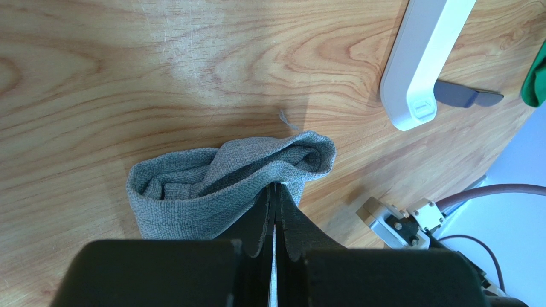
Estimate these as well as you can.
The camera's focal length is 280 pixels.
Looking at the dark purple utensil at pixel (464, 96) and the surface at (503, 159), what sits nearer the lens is the dark purple utensil at pixel (464, 96).
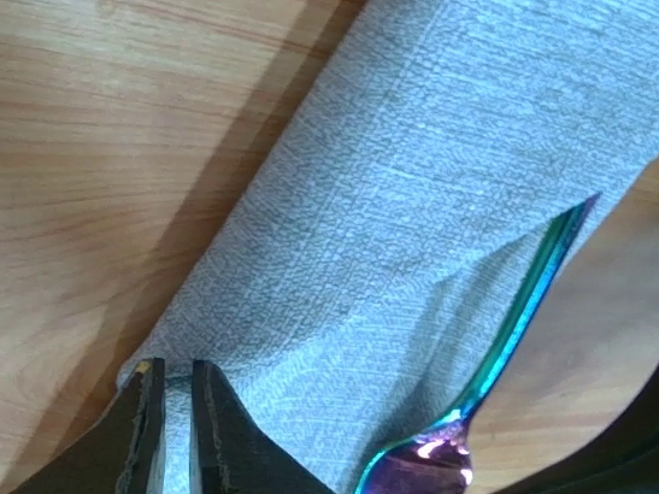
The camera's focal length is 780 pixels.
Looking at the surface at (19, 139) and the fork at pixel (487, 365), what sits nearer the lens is the surface at (19, 139).
